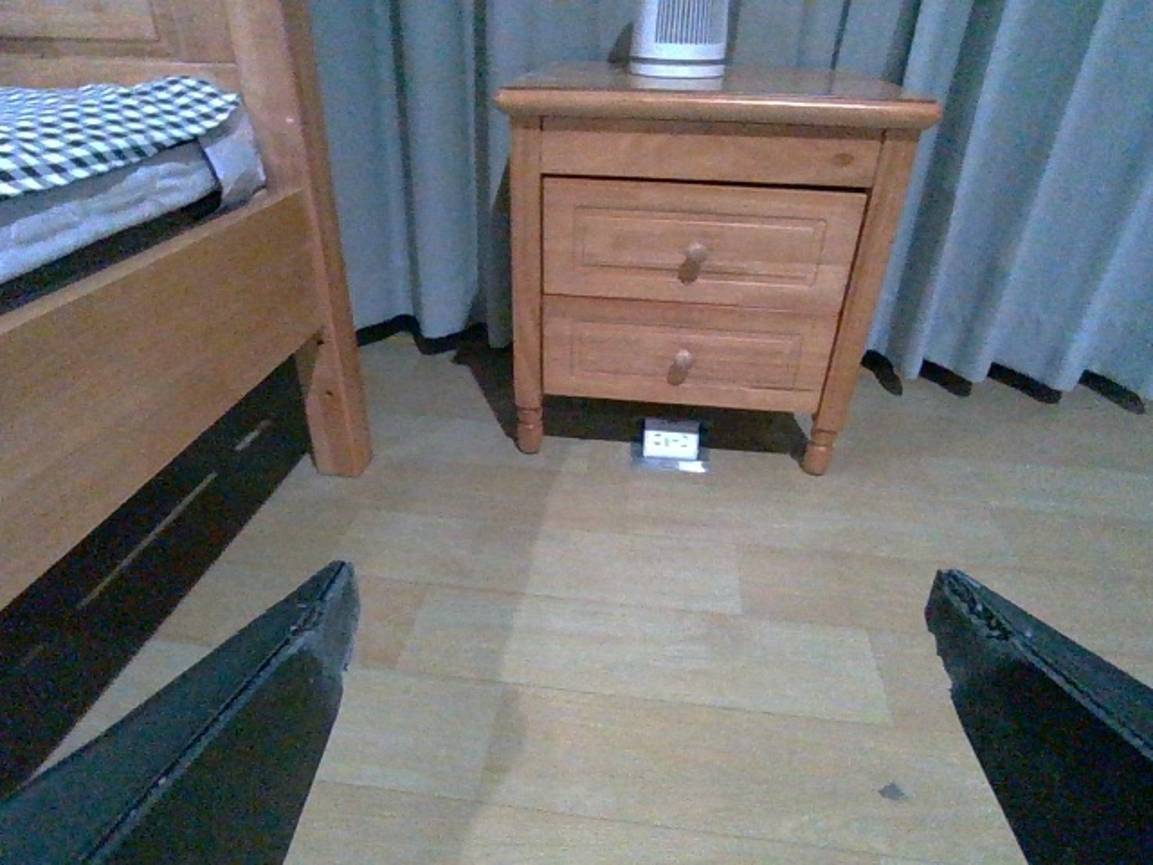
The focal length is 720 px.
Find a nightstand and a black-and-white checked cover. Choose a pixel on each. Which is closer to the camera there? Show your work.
Nightstand: at (707, 224), depth: about 83.9 cm
Black-and-white checked cover: at (62, 136), depth: about 54.0 cm
Depths: 54.0 < 83.9
Closer to the camera: black-and-white checked cover
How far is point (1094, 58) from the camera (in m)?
0.924
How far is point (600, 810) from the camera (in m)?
0.599
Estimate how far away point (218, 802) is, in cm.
7.0
